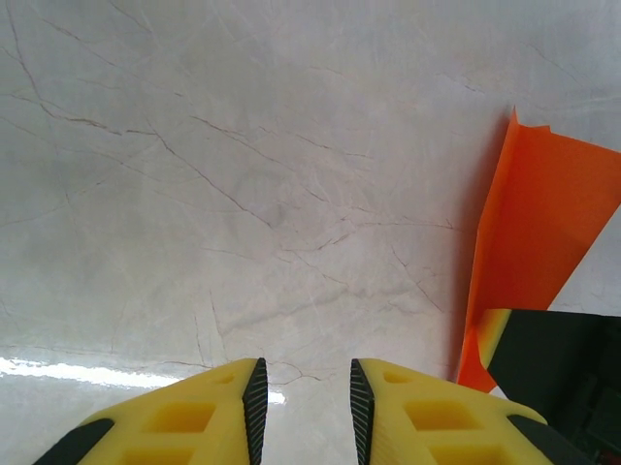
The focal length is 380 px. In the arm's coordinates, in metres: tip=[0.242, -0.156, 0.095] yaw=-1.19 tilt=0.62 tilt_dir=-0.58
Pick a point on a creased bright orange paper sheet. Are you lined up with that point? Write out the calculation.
Creased bright orange paper sheet: pixel (555, 193)
Where the gripper would land if lowered vertically: (212, 298)
Error right in the picture ≈ 0.216 m
Error up in the picture ≈ 0.042 m
Picture right, in the arm's axes = (cos(yaw), sin(yaw)) = (cos(-1.19), sin(-1.19)) = (0.372, -0.928)
Picture up, in the arm's axes = (-sin(yaw), cos(yaw)) = (0.928, 0.372)
Move = error right × picture right + error up × picture up = 0.216 × (0.372, -0.928) + 0.042 × (0.928, 0.372) = (0.119, -0.185) m
Goal = tip + move = (0.242, -0.156) + (0.119, -0.185) = (0.361, -0.341) m
Length of the move = √(0.119² + (-0.185)²) = 0.220 m
Lined up (within 0.02 m)? 0.220 ≥ 0.02, so no
